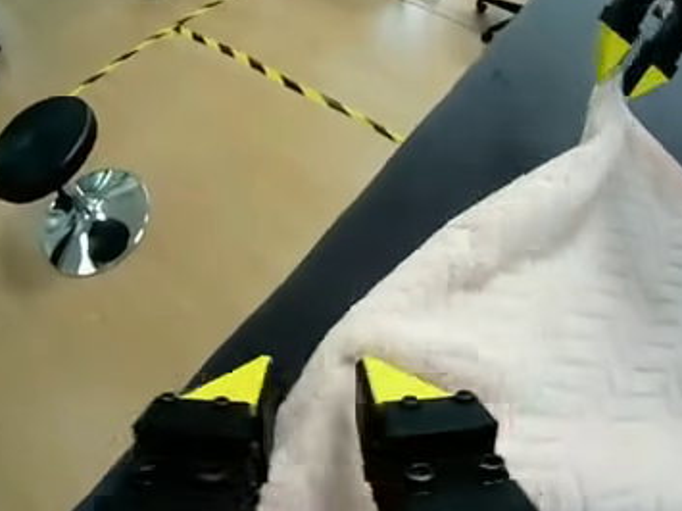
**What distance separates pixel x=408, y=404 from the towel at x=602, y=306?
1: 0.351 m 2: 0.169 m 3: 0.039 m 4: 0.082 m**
2

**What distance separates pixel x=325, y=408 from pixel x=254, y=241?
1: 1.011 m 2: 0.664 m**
1

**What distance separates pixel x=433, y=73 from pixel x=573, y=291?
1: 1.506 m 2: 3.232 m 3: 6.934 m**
1

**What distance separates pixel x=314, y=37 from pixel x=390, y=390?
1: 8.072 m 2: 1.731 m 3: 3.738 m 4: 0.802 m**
2

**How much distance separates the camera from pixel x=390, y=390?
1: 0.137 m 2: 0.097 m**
2

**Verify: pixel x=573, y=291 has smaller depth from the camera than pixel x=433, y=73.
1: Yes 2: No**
1

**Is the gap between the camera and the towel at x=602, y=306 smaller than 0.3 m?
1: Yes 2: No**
1

